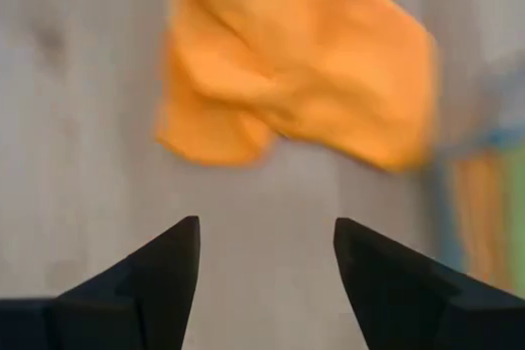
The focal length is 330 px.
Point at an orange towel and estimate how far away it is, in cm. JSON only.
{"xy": [304, 69], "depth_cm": 26.5}
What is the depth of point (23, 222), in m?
0.315
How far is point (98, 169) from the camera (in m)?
0.308
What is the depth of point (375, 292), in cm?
8.3
